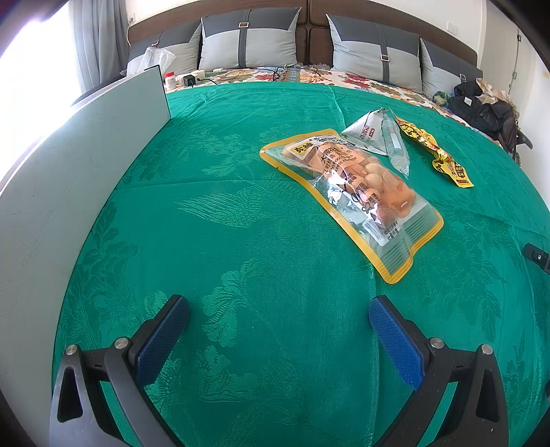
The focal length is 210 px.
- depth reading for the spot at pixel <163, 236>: 140 mm
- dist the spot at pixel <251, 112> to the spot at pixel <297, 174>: 170 mm
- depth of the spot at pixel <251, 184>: 171 mm
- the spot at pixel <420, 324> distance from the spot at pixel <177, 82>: 1120 mm
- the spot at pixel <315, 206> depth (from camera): 156 mm
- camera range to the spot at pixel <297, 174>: 168 mm
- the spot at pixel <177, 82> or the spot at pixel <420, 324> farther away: The spot at pixel <177, 82>
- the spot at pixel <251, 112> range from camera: 266 mm
